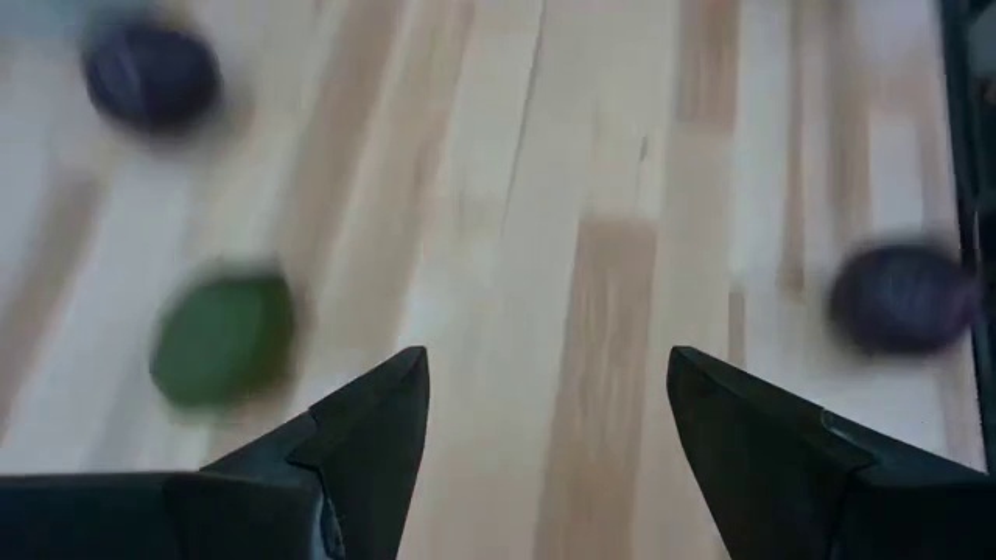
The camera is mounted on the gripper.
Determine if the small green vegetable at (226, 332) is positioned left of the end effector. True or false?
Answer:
true
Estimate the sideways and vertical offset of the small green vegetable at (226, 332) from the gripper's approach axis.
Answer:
Go 5.3 in to the left and 1.6 in down.
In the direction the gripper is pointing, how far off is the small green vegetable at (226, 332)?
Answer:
It's 4.2 in.
